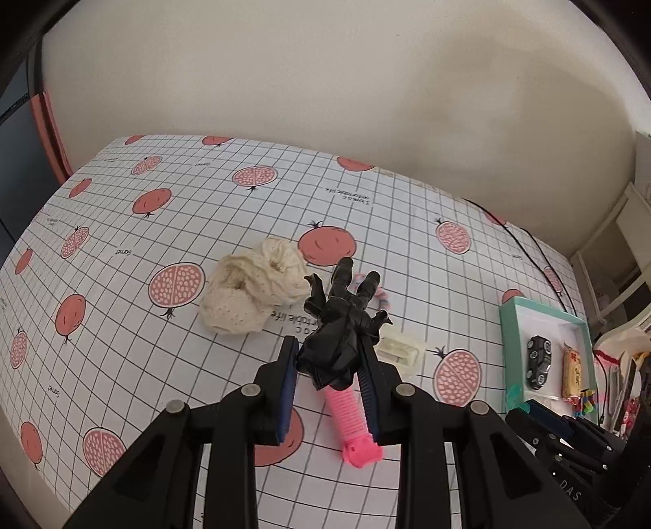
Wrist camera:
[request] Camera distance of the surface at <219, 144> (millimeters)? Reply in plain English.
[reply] The distance from the camera to the surface at <219, 144> is 419 mm.
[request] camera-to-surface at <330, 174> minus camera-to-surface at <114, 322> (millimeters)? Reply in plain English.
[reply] Measured from the camera, the surface at <330, 174> sits behind the surface at <114, 322> by 182 mm.
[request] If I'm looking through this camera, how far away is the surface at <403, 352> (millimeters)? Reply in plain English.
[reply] In this image, the depth of the surface at <403, 352> is roughly 212 mm.
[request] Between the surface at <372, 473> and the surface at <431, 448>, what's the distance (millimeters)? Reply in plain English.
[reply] As the crow flies, the surface at <372, 473> to the surface at <431, 448> is 174 mm.
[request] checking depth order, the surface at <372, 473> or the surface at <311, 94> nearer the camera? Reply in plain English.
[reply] Between the surface at <311, 94> and the surface at <372, 473>, the nearer to the camera turns out to be the surface at <372, 473>.
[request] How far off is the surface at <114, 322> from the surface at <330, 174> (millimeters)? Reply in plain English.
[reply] In the real scene, the surface at <330, 174> and the surface at <114, 322> are separated by 381 mm, point to point.
